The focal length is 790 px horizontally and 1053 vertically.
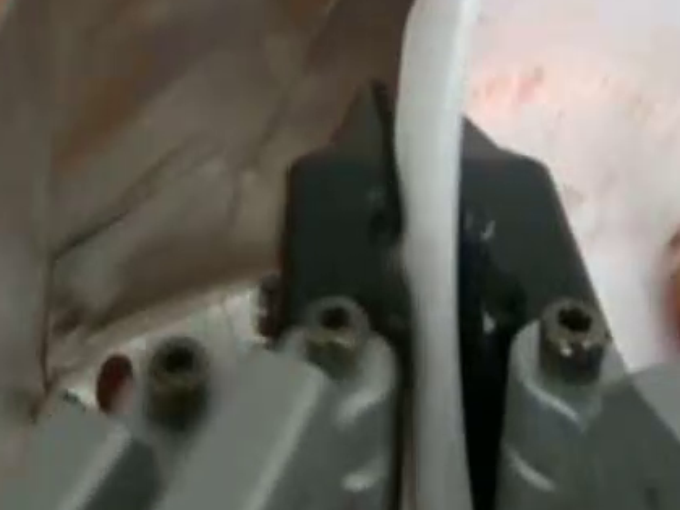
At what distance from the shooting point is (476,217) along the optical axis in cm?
11.6

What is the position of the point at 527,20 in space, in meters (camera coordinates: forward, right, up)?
(0.197, 0.048, 0.045)

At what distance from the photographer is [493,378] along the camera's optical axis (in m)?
0.105

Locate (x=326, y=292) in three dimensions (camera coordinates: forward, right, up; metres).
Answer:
(0.108, -0.002, -0.003)

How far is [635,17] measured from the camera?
208 millimetres

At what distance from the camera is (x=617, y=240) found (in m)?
0.208

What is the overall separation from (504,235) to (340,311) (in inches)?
1.06

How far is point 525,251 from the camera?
11.1 cm

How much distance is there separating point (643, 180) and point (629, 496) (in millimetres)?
142

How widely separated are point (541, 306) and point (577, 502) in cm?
1.9

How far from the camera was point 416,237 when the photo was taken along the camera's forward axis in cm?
11.4

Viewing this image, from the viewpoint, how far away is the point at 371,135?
130 millimetres

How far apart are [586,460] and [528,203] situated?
0.035 m

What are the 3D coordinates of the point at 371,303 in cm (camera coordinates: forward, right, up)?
(10.7, 0.4, -0.5)

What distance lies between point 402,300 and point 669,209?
5.30 inches

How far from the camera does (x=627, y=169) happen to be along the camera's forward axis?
0.213 meters

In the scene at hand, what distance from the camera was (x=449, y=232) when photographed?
11.3 centimetres
